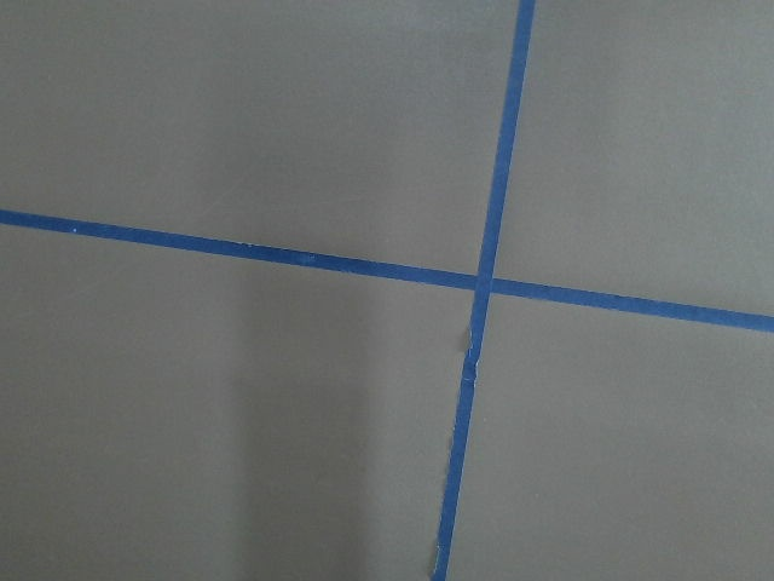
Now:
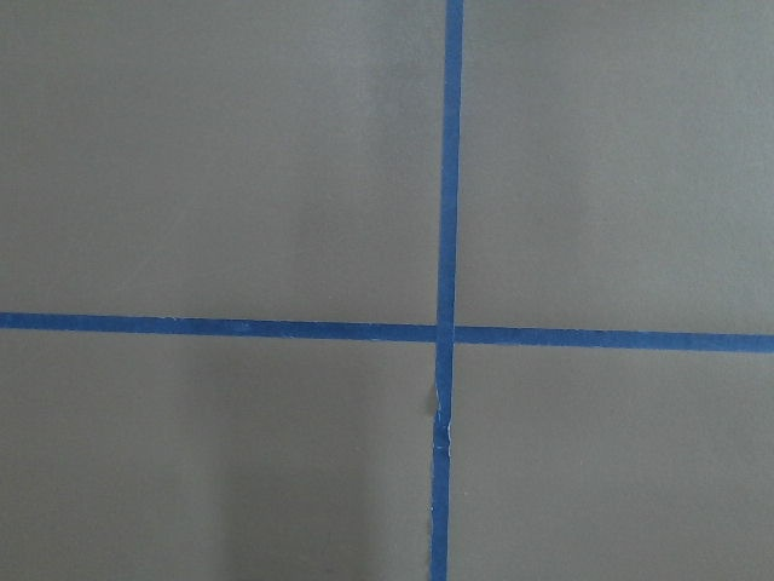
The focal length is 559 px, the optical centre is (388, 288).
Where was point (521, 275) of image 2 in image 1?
[557, 240]
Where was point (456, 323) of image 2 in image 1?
[494, 276]
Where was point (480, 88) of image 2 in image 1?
[543, 65]
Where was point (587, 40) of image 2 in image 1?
[648, 29]
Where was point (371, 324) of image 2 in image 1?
[420, 269]
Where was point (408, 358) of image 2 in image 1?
[448, 301]
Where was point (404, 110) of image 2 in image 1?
[471, 78]
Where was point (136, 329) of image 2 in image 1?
[215, 251]
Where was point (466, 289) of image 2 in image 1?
[507, 247]
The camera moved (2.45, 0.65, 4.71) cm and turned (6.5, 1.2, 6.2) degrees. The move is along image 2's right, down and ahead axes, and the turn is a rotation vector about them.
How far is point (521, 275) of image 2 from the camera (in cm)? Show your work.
In image 1: (557, 240)
Lens distortion: small
Without the rotation = (557, 240) rotated by (-6.5, -1.2, -6.2) degrees = (541, 286)
Disparity in x = 541 − 521 = 20 px
Pixels from centre = 541 − 388 = 153 px
Depth = (focal length × move right − pixels from centre × move ahead) / disparity = (559 × 2.45 − 153 × 4.71) / 20 = (1369.55 − 720.63) / 20 = 648.92 / 20 = 32.4 cm
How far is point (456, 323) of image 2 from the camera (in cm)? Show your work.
In image 1: (494, 276)
Lens distortion: small
Without the rotation = (494, 276) rotated by (-6.5, -1.2, -6.2) degrees = (484, 329)
Disparity in x = 484 − 456 = 28 px
Pixels from centre = 484 − 388 = 96 px
Depth = (focal length × move right − pixels from centre × move ahead) / disparity = (559 × 2.45 − 96 × 4.71) / 28 = (1369.55 − 452.16) / 28 = 917.39 / 28 = 32.8 cm
